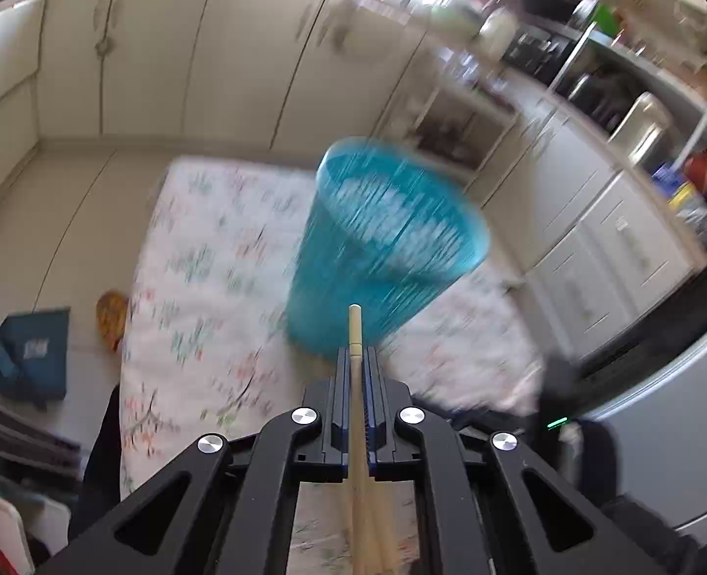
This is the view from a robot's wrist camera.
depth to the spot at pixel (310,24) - 68.3 cm
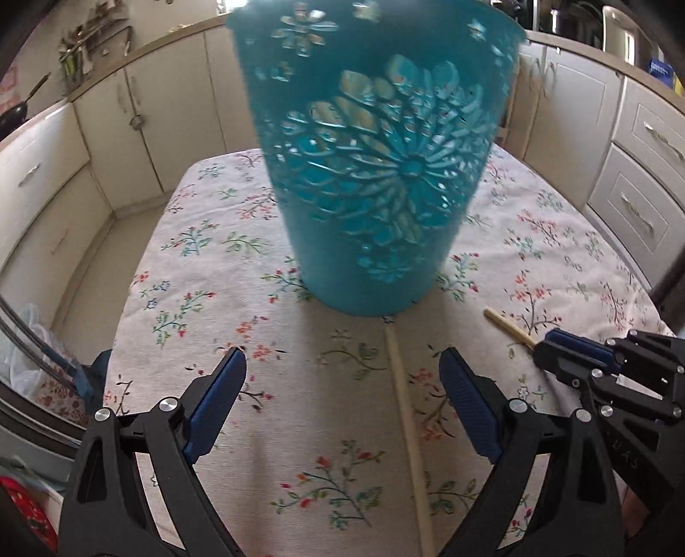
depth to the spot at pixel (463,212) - 11.2 cm
